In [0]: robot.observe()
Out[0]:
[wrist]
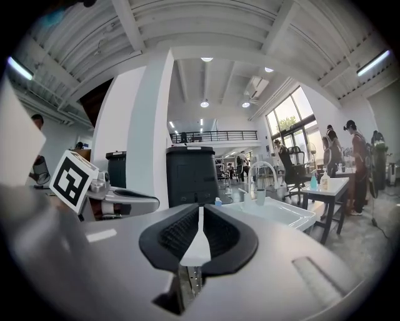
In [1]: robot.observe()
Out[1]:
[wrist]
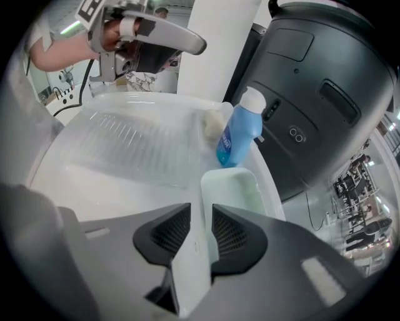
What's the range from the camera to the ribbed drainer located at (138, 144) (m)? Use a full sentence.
From the viewpoint of this photo, the ribbed drainer located at (138, 144) is 0.19 meters away.
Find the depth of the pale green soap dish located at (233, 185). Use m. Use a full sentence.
In camera coordinates, the pale green soap dish located at (233, 185) has a depth of 0.14 meters.
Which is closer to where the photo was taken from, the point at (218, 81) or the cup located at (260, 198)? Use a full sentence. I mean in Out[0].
Weighing the point at (218, 81) against the cup located at (260, 198) for camera distance, the nearer is the cup located at (260, 198).
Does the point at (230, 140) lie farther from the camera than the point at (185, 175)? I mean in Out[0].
Yes.
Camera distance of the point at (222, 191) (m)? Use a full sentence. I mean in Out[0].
The point at (222, 191) appears at a camera distance of 3.20 meters.
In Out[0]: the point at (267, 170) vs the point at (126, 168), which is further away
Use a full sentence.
Between the point at (267, 170) and the point at (126, 168), the one lying at greater depth is the point at (267, 170).
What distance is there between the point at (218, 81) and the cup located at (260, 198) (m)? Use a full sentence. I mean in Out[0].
A string stretched from the point at (218, 81) to the cup located at (260, 198) would measure 5.61 meters.
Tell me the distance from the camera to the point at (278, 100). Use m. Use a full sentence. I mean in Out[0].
The photo places the point at (278, 100) at a depth of 3.60 meters.
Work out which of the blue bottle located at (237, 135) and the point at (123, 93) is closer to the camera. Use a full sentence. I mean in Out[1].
Of the blue bottle located at (237, 135) and the point at (123, 93), the lower depth value goes to the blue bottle located at (237, 135).
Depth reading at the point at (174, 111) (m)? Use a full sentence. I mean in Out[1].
Measured from the camera, the point at (174, 111) is 0.24 meters away.
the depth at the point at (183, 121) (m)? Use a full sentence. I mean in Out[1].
Measured from the camera, the point at (183, 121) is 0.25 meters away.
